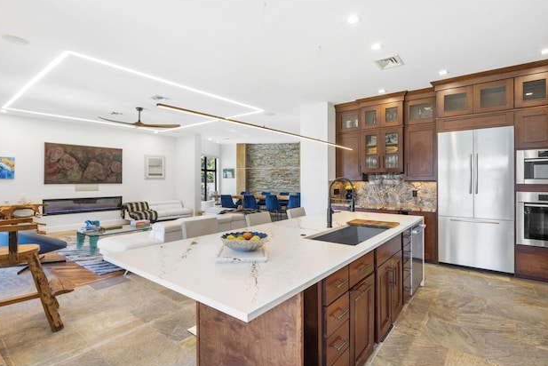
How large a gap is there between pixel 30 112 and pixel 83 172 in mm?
1883

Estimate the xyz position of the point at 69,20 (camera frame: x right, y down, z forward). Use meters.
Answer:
(-1.96, -1.55, 2.74)

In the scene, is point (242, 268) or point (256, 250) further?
point (256, 250)

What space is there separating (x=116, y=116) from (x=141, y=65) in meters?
3.56

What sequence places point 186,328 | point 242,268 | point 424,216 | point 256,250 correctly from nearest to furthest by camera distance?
point 242,268 < point 256,250 < point 186,328 < point 424,216

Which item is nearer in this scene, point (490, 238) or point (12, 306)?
point (12, 306)

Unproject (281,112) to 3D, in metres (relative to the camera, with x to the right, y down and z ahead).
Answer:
(0.16, -1.57, 6.41)

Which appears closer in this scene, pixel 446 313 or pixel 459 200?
pixel 446 313

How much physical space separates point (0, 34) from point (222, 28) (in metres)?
2.34

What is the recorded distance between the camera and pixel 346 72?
4.06 meters

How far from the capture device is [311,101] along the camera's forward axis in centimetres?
553

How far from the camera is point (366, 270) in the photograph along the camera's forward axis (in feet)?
6.36

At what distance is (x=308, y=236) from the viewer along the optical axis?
7.59 feet

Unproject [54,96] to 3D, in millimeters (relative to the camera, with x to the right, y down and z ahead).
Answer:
(-3929, -1551, 5120)

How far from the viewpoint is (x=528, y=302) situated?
120 inches

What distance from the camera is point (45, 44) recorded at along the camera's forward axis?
10.6ft

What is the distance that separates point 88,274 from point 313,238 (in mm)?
3377

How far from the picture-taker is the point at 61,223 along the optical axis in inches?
285

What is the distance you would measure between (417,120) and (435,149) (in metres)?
0.58

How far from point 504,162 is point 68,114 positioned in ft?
27.2

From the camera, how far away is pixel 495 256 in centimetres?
394

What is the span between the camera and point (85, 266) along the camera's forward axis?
426 centimetres

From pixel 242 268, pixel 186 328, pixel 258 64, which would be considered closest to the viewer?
pixel 242 268
